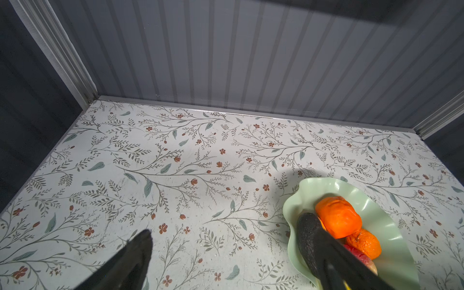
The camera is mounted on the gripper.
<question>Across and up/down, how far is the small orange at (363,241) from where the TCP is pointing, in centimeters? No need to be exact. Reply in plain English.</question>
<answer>I'd say 25 cm to the right and 20 cm down.</answer>
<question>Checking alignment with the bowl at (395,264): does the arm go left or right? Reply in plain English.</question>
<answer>Looks like right.</answer>
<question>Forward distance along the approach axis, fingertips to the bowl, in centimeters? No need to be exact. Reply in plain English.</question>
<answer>11 cm forward.</answer>
